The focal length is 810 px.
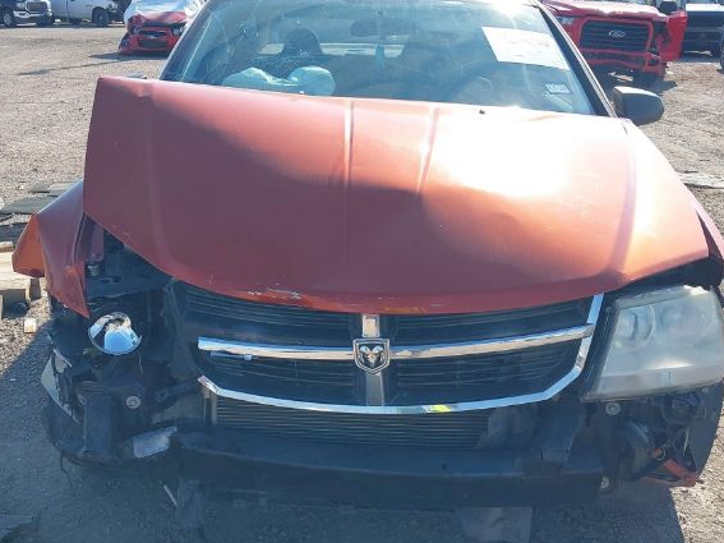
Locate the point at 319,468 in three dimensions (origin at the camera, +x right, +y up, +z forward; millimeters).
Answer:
(-117, -541, 2222)

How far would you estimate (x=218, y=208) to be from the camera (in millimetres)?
2374

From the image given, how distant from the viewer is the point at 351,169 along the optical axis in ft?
8.07

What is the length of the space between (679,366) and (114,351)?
5.32ft

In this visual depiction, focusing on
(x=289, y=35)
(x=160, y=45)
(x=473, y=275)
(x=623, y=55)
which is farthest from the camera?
(x=160, y=45)

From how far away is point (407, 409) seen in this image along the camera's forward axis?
2.26 metres

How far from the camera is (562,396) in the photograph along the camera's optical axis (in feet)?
7.71

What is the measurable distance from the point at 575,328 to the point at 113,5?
117 ft

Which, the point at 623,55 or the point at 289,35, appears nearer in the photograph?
the point at 289,35

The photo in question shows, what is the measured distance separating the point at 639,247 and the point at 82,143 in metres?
8.07

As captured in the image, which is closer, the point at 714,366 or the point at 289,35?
the point at 714,366

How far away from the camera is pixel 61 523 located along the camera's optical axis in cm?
279

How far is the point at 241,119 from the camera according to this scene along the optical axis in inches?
109

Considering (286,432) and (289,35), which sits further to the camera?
(289,35)

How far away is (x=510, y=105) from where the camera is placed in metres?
3.44

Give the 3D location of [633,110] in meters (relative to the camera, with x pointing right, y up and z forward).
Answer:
(1.32, 0.78, 4.03)

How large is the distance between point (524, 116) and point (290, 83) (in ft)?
3.36

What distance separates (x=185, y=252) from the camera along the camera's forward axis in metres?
2.29

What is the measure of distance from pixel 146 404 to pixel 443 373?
867 millimetres

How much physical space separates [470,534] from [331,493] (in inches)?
21.7

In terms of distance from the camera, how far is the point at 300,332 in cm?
229

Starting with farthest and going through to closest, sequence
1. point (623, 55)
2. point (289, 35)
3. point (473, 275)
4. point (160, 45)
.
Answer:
point (160, 45) → point (623, 55) → point (289, 35) → point (473, 275)

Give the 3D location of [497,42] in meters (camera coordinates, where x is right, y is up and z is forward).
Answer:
(0.62, 1.05, 3.78)
